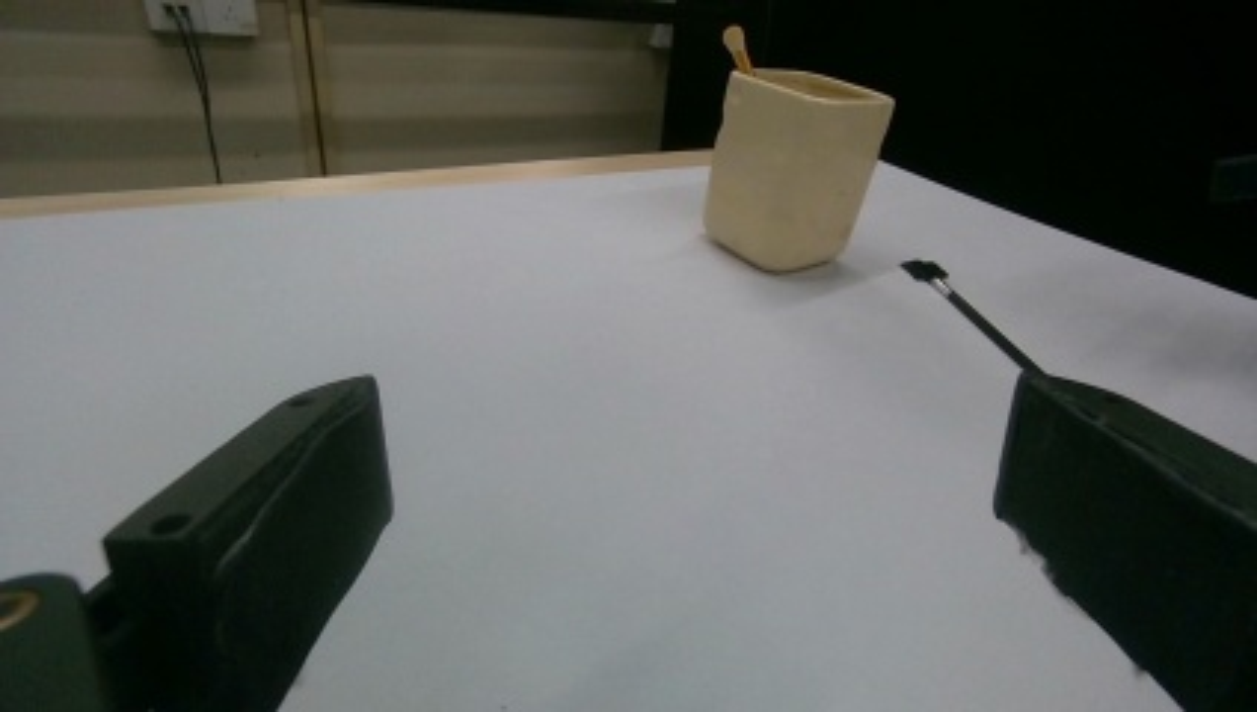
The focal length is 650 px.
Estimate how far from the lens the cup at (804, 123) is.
Somewhere near 0.363 m.

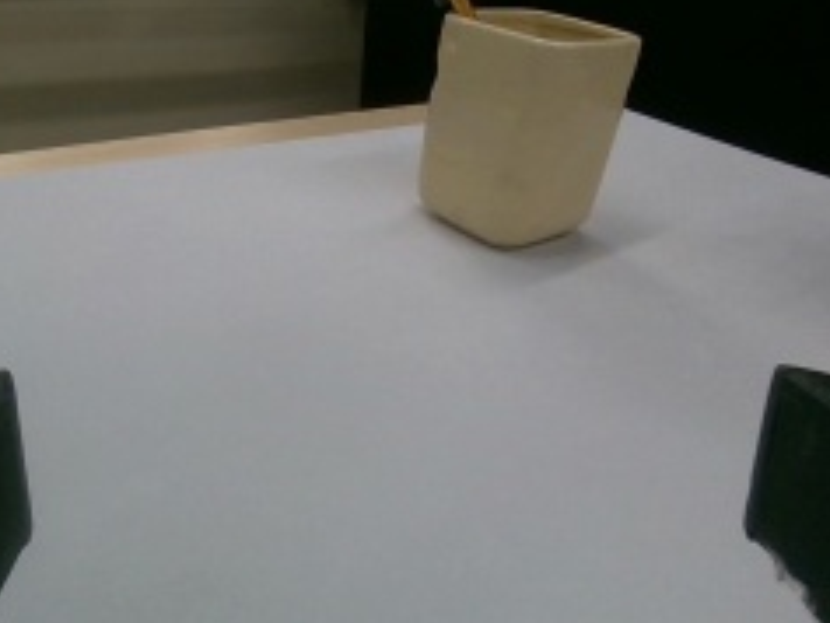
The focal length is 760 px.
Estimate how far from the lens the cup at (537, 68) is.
Somewhere near 0.360 m.

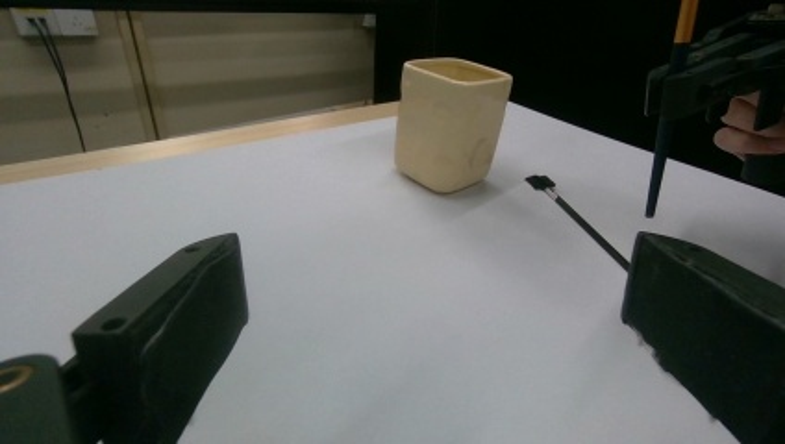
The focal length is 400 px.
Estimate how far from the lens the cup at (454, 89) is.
Somewhere near 0.334 m.

